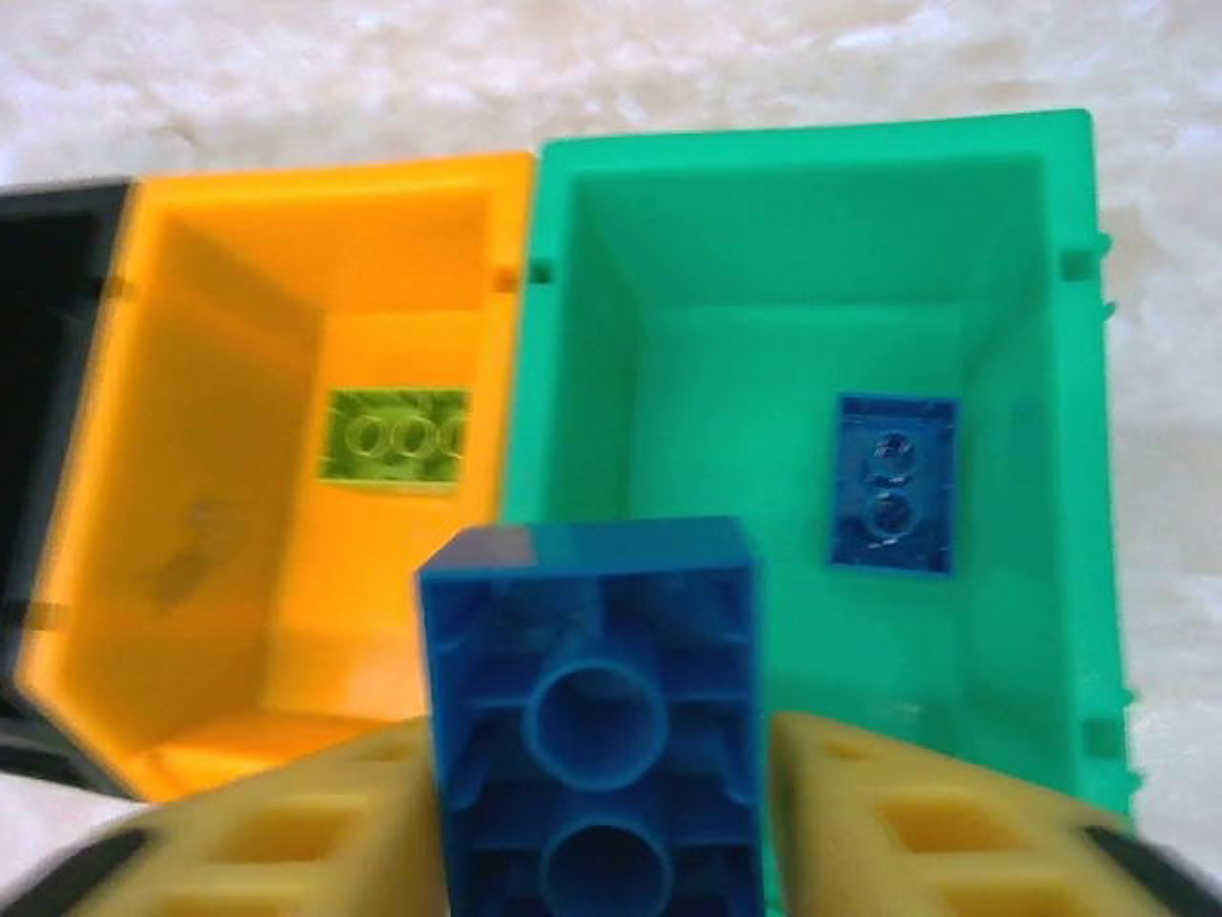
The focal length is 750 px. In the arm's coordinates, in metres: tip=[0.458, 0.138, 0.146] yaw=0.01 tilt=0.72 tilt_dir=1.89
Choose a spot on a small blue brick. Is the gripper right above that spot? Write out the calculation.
Small blue brick: pixel (892, 482)
Where the gripper would land: (616, 750)
Offset right in the image ≈ 0.048 m
Offset up in the image ≈ 0.055 m
Image right, in the arm's axes = (cos(yaw), sin(yaw)) = (cos(0.01), sin(0.01)) = (1.000, 0.010)
Image up, in the arm's axes = (-sin(yaw), cos(yaw)) = (-0.010, 1.000)
Move = offset right × image right + offset up × image up = 0.048 × (1.000, 0.010) + 0.055 × (-0.010, 1.000) = (0.047, 0.055) m
Goal = tip + move = (0.458, 0.138) + (0.047, 0.055) = (0.505, 0.193) m
Length of the move = √(0.047² + 0.055²) = 0.072 m
Lined up (within 0.02 m)? 0.072 ≥ 0.02, so no
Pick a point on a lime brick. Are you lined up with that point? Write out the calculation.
Lime brick: pixel (396, 436)
Where the gripper would land: (616, 750)
Offset right in the image ≈ -0.098 m
Offset up in the image ≈ 0.077 m
Image right, in the arm's axes = (cos(yaw), sin(yaw)) = (cos(0.01), sin(0.01)) = (1.000, 0.010)
Image up, in the arm's axes = (-sin(yaw), cos(yaw)) = (-0.010, 1.000)
Move = offset right × image right + offset up × image up = -0.098 × (1.000, 0.010) + 0.077 × (-0.010, 1.000) = (-0.099, 0.076) m
Goal = tip + move = (0.458, 0.138) + (-0.099, 0.076) = (0.359, 0.214) m
Length of the move = √((-0.099)² + 0.076²) = 0.125 m
Lined up (within 0.02 m)? 0.125 ≥ 0.02, so no
